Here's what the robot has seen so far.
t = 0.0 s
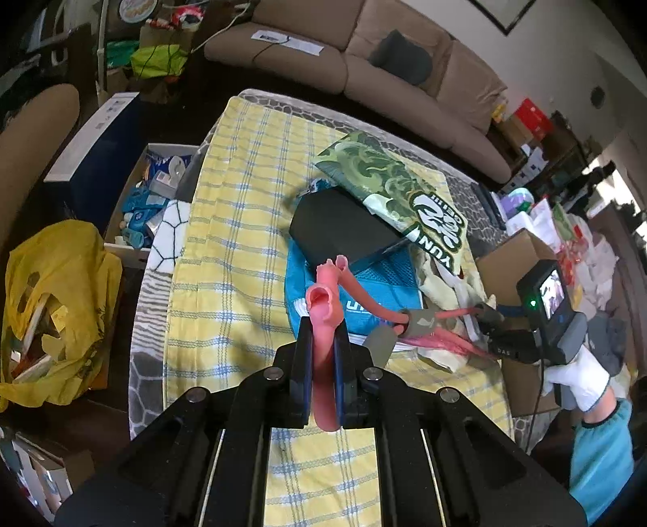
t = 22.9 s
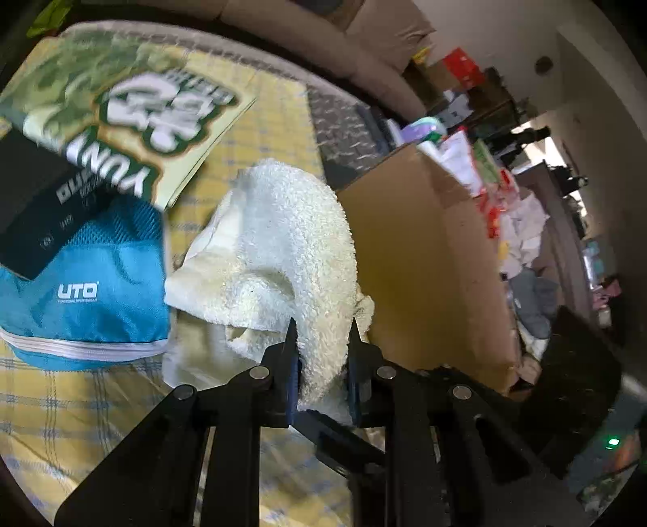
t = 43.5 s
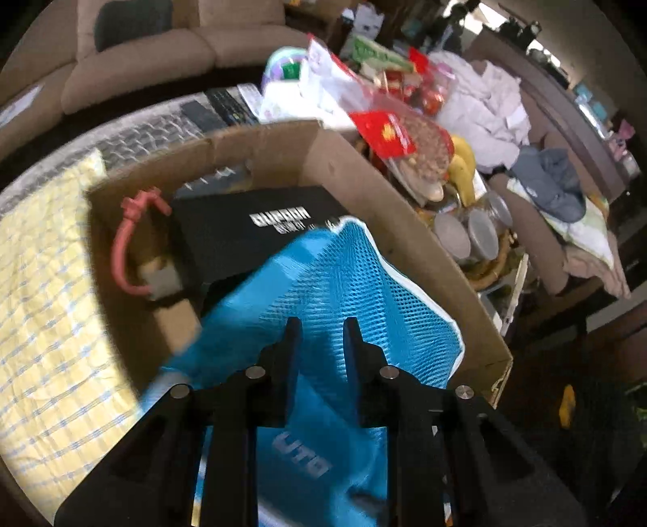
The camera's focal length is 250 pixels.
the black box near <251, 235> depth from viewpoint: 19 cm.
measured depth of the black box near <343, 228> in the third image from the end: 24 cm.
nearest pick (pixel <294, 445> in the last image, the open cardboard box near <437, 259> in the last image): Pixel <294, 445> in the last image.
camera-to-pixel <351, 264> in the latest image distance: 19 cm.
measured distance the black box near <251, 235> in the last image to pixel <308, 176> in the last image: 15 cm.
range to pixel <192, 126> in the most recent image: 37 cm.
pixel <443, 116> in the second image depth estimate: 162 cm.
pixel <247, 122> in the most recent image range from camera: 40 cm.
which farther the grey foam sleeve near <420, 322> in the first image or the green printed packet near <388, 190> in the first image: The green printed packet.
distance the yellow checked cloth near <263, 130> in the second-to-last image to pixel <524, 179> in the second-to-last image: 212 cm.
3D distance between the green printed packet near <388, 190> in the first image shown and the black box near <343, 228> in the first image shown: 8 cm.
